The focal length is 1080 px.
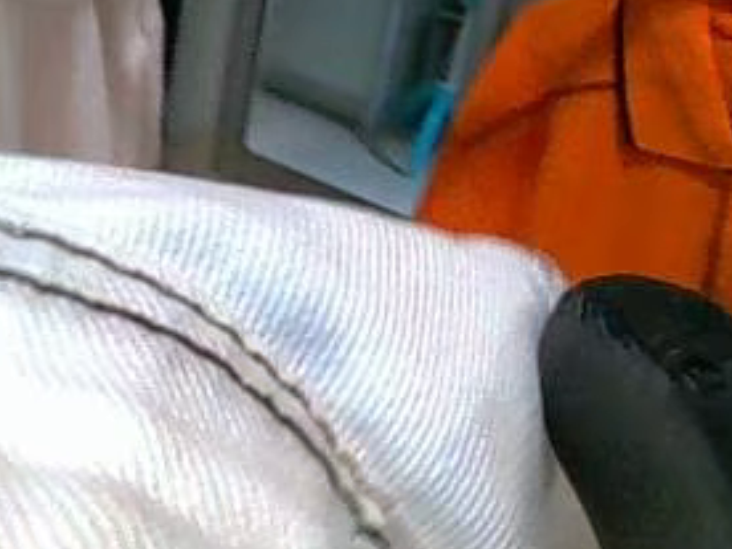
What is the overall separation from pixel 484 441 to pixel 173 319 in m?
0.03

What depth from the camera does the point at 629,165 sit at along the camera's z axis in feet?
1.92

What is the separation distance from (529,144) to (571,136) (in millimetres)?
34

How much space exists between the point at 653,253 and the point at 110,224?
538 millimetres

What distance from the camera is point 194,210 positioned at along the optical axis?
89 mm

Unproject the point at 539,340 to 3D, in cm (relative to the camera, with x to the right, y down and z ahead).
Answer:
(1.6, 0.6, 10.1)

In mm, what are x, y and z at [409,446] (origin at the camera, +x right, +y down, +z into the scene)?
(3, 13, 84)

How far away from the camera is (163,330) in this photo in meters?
0.08

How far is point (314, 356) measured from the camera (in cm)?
8.3

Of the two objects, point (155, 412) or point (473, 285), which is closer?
point (155, 412)

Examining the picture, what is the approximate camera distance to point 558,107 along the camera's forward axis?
1.995 ft

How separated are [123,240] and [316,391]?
19mm

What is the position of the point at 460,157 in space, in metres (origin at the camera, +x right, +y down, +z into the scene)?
(0.056, -0.072, 0.653)

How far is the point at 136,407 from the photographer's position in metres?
0.07

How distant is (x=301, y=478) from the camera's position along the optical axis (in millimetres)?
76

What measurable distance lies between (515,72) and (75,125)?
0.25 meters

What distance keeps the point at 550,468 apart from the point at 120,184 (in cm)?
4.4

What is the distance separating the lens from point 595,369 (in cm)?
8.8

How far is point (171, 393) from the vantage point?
7.2 cm
